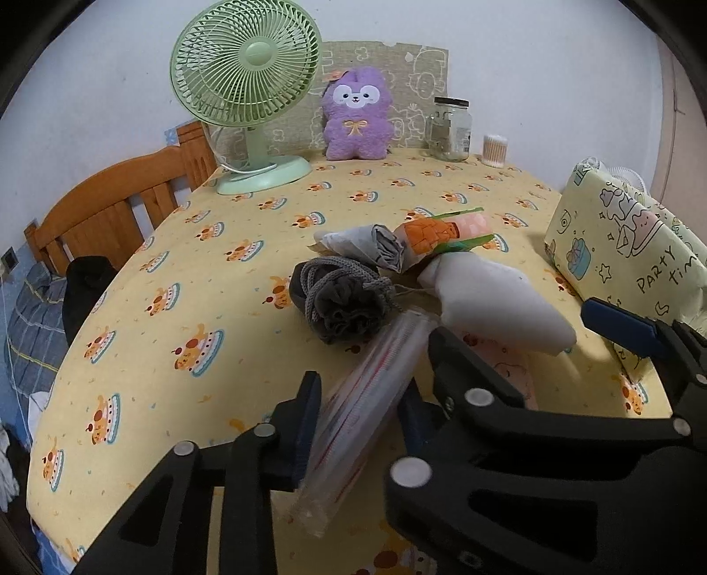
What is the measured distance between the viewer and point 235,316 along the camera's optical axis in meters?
0.172

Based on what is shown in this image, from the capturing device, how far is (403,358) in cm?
10.2

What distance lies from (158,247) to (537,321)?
36.6cm

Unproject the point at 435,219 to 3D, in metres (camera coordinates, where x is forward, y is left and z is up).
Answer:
(0.149, -0.046, 0.053)

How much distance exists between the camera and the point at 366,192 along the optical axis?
12.96 inches

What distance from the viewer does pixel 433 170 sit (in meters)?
0.410

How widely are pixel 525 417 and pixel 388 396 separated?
50 mm

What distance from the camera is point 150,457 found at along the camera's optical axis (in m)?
0.097

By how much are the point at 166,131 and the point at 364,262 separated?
66.7cm

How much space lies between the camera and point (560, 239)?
0.183 m

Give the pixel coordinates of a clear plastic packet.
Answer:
(376, 398)

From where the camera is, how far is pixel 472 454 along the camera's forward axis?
5.2cm

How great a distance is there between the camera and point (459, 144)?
17.65 inches

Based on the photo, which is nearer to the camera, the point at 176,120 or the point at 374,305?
the point at 374,305

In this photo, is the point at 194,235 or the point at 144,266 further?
the point at 194,235

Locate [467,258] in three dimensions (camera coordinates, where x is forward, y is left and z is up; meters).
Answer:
(0.140, -0.061, 0.028)

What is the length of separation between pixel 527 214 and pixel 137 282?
0.460 meters

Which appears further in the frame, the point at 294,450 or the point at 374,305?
the point at 374,305
